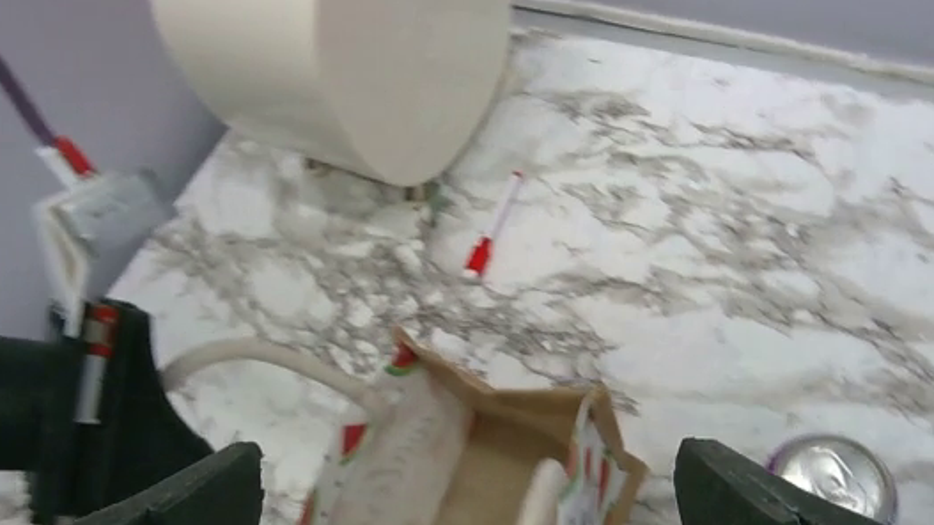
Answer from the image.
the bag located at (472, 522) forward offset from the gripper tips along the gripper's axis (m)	0.152
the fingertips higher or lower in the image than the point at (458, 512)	higher
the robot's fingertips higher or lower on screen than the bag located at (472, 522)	higher
